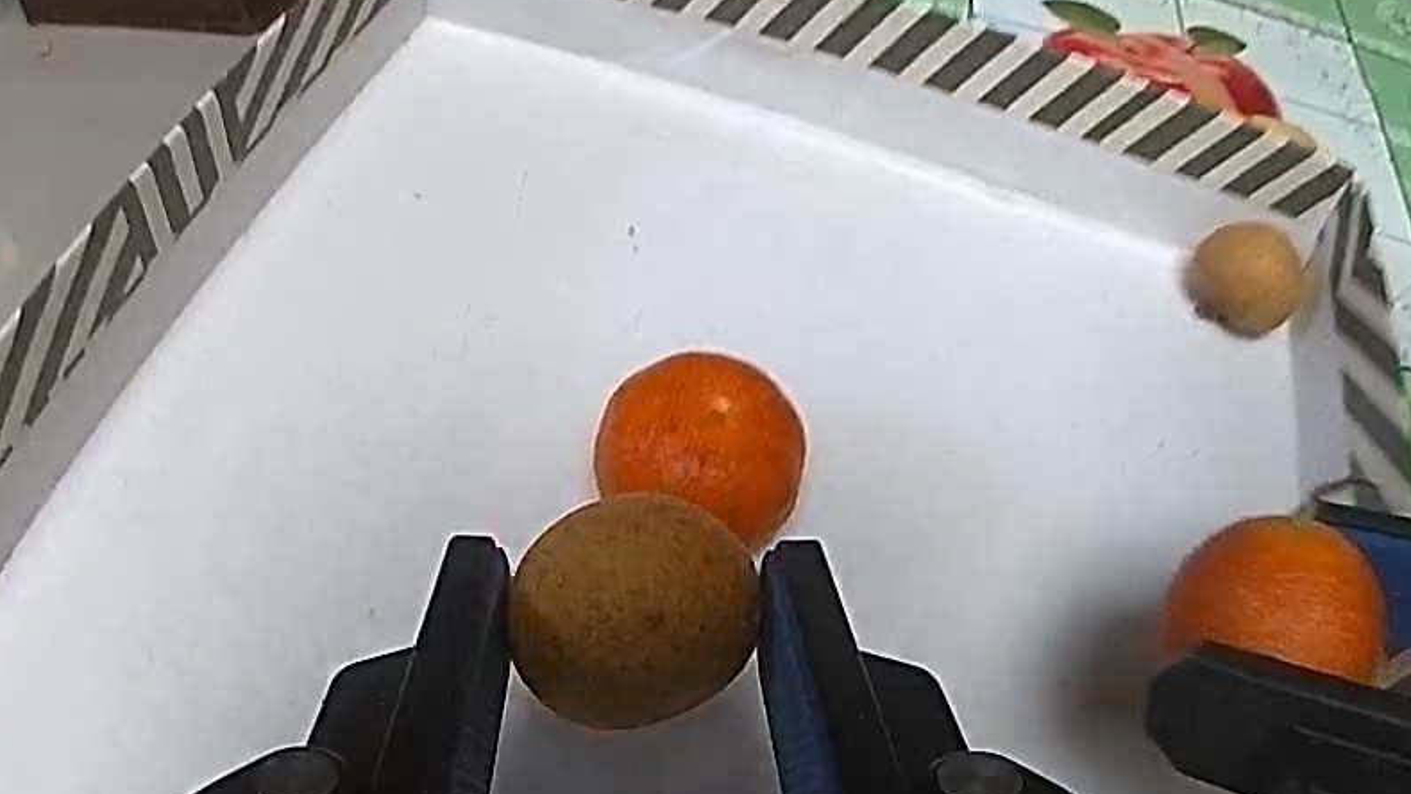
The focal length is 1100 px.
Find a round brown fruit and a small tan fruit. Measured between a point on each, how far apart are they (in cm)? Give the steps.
Round brown fruit: at (637, 601), depth ~ 10.6 cm
Small tan fruit: at (1243, 270), depth ~ 20.8 cm
Offset across the image ~ 13.5 cm
Depth offset = 20.8 - 10.6 = 10.2 cm
Distance = sqrt(offset across the image**2 + depth offset**2) = sqrt(13.5**2 + 10.2**2) = 16.9 cm
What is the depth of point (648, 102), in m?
0.25
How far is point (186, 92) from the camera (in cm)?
142.2
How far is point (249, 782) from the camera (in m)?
0.08
